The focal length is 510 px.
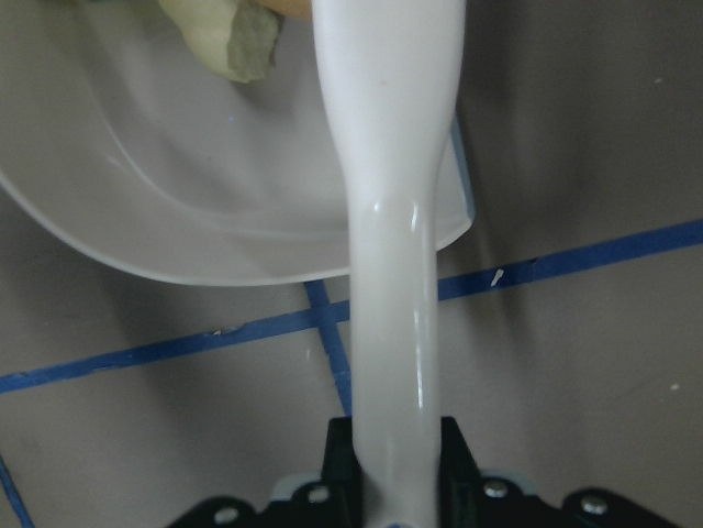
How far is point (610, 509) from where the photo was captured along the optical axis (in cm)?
10.2

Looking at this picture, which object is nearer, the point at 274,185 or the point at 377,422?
the point at 377,422

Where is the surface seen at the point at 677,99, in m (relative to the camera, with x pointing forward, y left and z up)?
(0.189, -0.121, 0.062)

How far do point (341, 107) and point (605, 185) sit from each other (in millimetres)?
128

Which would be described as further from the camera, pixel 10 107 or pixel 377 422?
pixel 10 107

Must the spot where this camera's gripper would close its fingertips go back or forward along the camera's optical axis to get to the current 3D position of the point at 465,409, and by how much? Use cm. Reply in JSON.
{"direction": "forward", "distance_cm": 7.8}

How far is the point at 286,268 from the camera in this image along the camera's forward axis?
21.5 centimetres

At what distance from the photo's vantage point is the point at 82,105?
8.76 inches

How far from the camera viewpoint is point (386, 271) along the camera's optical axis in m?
0.128

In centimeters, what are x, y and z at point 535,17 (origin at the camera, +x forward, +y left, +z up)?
(19.3, -6.9, 9.4)

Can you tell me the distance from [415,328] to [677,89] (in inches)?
5.73

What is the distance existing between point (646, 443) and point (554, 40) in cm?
17.5

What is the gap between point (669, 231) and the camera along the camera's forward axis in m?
0.201

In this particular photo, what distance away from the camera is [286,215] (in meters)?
0.229

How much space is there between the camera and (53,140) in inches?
8.04

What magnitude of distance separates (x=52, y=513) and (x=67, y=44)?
275mm

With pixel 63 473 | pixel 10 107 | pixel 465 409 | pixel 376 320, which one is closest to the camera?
pixel 376 320

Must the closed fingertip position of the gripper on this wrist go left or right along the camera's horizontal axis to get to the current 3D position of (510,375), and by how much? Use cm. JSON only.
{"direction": "right", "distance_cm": 5.9}

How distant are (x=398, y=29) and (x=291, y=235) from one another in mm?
122

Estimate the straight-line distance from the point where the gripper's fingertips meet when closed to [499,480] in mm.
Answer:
51

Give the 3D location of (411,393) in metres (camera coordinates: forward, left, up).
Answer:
(0.130, -0.015, -0.032)

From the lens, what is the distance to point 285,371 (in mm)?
254

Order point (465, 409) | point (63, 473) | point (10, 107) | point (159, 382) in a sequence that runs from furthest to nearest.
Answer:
1. point (63, 473)
2. point (159, 382)
3. point (465, 409)
4. point (10, 107)

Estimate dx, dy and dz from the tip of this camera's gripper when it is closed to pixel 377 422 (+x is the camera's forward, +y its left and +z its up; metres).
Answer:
(-0.031, 0.006, 0.018)

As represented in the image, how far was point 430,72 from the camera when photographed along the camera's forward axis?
0.406 feet

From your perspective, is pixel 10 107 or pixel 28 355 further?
pixel 28 355
